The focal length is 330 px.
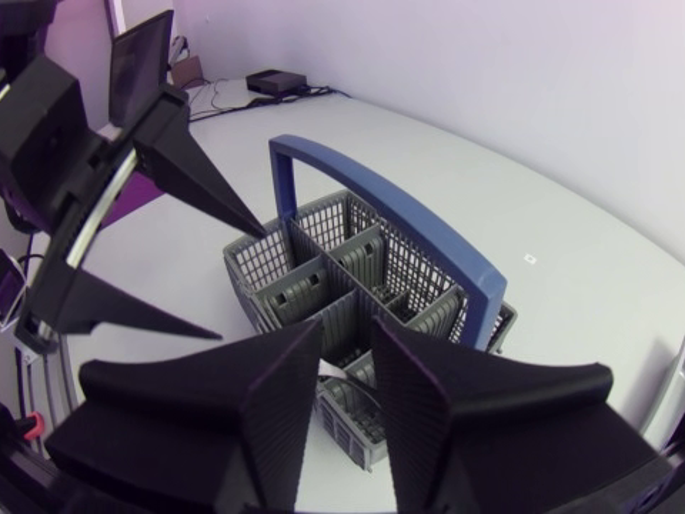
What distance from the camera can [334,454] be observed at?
0.857 feet

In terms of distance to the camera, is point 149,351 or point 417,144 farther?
point 417,144

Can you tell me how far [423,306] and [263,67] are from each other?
4.317 ft

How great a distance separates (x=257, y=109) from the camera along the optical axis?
2.945 feet

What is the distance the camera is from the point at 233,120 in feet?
2.780

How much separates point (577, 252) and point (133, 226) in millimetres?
774

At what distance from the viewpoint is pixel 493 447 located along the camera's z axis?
3.5 cm

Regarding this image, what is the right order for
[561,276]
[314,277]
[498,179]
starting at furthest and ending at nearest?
[498,179] > [561,276] > [314,277]

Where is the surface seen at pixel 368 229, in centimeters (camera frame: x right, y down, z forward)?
(2.5, -2.6, 30.8)

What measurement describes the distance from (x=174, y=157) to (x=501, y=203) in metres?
0.517

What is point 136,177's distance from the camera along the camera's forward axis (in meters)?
0.652

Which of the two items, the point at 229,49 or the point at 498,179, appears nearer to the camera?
the point at 498,179

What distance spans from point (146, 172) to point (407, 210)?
149mm

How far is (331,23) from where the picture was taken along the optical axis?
31.45 inches

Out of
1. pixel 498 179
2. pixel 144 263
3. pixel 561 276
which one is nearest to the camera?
pixel 561 276

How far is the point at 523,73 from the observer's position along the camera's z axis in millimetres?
499

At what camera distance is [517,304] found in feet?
1.190

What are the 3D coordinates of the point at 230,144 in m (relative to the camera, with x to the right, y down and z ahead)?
(-0.276, -0.271, 0.728)

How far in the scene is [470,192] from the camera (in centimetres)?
53.5

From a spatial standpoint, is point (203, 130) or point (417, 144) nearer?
point (417, 144)

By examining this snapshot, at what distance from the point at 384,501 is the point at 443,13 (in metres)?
0.839

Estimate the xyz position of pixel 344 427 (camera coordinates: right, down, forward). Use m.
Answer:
(0.001, 0.110, 0.189)

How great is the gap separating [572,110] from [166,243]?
77.6cm
